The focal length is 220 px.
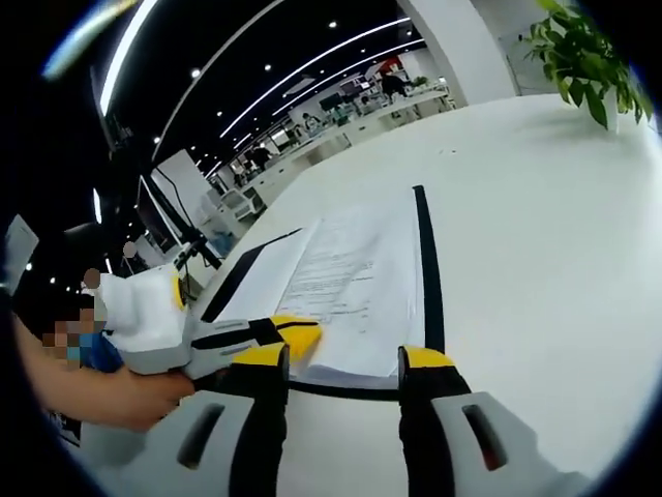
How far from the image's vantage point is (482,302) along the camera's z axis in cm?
14.8

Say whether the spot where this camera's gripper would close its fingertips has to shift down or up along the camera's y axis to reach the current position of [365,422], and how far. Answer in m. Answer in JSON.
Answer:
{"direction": "down", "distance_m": 0.063}

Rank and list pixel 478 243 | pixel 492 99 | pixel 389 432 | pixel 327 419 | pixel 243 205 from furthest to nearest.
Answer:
1. pixel 243 205
2. pixel 492 99
3. pixel 478 243
4. pixel 327 419
5. pixel 389 432

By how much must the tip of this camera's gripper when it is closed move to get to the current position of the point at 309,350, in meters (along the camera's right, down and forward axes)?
(-0.033, 0.030, 0.067)

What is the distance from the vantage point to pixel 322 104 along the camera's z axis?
4.666m

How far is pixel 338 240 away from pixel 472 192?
208 millimetres

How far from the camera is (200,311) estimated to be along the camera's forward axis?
457 millimetres

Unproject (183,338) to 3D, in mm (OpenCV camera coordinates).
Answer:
(-110, 60, 117)

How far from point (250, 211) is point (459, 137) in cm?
300.0

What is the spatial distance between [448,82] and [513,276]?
3.019 m

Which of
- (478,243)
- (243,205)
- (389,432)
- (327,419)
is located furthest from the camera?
(243,205)

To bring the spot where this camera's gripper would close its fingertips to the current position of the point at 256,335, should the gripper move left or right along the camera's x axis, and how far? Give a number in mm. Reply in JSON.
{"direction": "left", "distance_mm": 79}

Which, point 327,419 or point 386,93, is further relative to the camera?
point 386,93

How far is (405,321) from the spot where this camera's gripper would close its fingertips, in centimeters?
6.4

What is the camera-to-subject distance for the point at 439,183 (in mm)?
318

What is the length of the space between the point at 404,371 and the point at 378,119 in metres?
2.384

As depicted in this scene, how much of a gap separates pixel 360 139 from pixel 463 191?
2.164 meters

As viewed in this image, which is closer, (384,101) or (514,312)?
(514,312)

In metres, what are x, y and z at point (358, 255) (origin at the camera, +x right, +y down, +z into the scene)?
(0.023, 0.002, 0.269)

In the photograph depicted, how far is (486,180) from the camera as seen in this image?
10.08 inches

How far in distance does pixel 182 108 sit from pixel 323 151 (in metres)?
2.806

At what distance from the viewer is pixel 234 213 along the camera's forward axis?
121.93 inches

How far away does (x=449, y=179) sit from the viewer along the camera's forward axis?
311mm

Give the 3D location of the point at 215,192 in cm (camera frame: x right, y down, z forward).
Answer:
(-219.6, -108.8, 331.4)

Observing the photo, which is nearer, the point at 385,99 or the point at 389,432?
the point at 389,432

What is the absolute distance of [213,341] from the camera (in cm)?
15.3

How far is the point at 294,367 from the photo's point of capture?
0.186 meters
